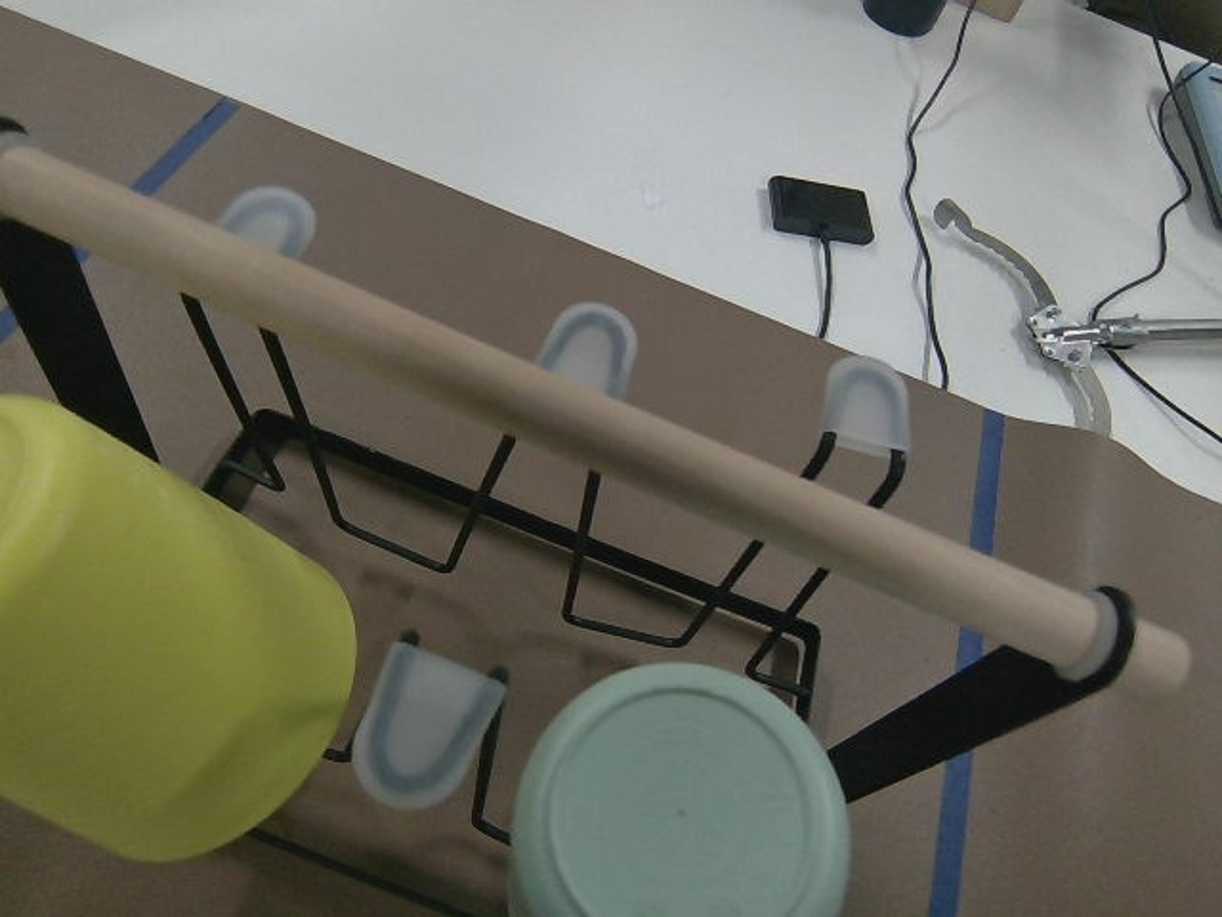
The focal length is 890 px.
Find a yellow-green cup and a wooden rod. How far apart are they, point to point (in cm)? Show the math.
Yellow-green cup: pixel (180, 650), depth: about 16.1 cm
Wooden rod: pixel (913, 564), depth: about 15.8 cm
Gap in the image plane: about 13.3 cm
Depth gap = 16.1 - 15.8 = 0.3 cm
Straight-line distance = sqrt(gap in the image plane^2 + depth gap^2) = sqrt(13.3^2 + 0.3^2) = 13.3 cm
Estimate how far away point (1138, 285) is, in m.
0.678
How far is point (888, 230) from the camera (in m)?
0.649
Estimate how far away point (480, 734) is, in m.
0.152
